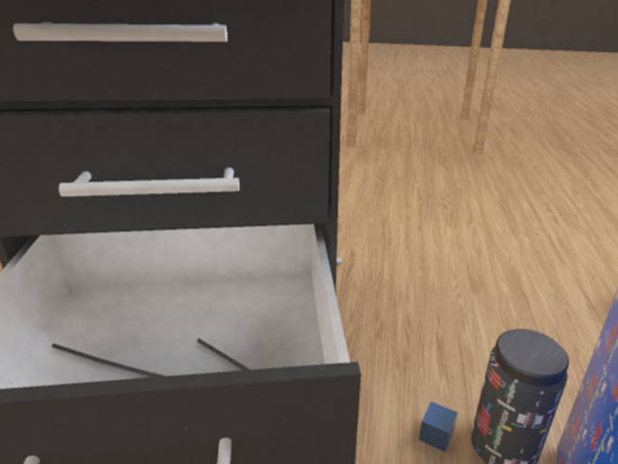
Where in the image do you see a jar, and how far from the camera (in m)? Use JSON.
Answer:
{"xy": [519, 397], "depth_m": 0.446}

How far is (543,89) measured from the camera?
7.095 feet

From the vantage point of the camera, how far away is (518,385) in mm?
444

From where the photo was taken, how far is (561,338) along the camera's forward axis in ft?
2.255

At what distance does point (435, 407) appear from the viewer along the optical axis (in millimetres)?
542

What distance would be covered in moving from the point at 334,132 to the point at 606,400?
0.329 meters

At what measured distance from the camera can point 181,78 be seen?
39.9cm

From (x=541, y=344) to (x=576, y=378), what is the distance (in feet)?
0.699

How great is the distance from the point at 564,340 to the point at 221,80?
0.606 meters

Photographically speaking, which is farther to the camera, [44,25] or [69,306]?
[69,306]

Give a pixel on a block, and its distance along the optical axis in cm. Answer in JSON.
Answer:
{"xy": [438, 426], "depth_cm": 51.9}

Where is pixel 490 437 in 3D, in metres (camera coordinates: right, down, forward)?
(0.192, 0.217, 0.491)

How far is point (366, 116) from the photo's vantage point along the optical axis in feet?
5.719

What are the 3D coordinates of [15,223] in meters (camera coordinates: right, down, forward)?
(-0.270, -0.008, 0.450)

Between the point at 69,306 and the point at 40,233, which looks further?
the point at 69,306

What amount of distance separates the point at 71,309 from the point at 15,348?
9.1cm

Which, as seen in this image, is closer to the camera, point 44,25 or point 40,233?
point 44,25

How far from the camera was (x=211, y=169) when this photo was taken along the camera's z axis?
1.441ft

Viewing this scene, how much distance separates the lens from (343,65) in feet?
8.704
